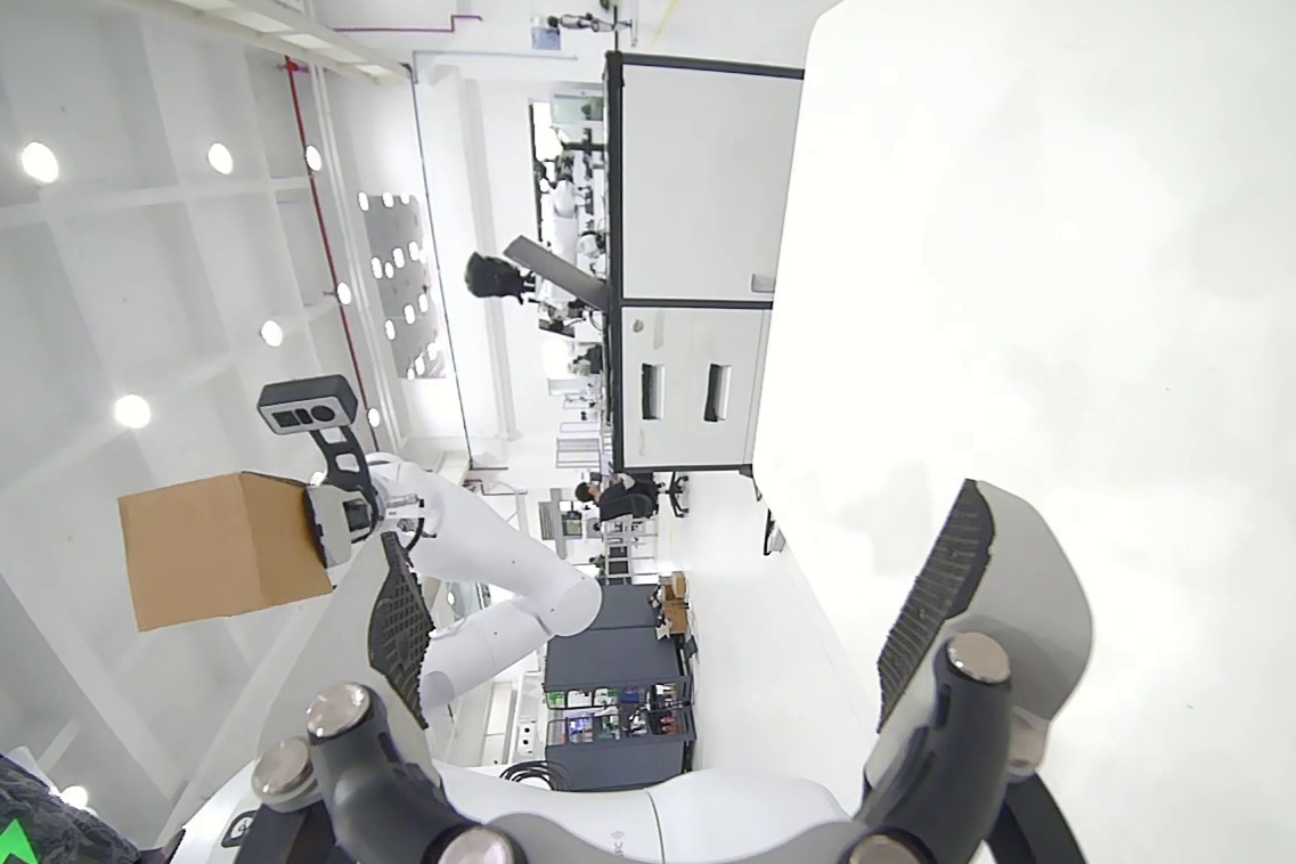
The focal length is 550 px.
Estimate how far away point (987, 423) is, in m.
0.352
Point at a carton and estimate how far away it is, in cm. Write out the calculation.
Location: (210, 549)
Endpoints: (207, 477), (235, 616)
Apparent span = sqrt((235 - 207)^2 + (616 - 477)^2) = 142 px
True span: about 8.3 cm
Depth = focal length * true span / apparent span = 550 * 8.3 / 142 = 32.1 cm
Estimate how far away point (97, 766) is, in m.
4.123
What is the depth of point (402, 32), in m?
6.036
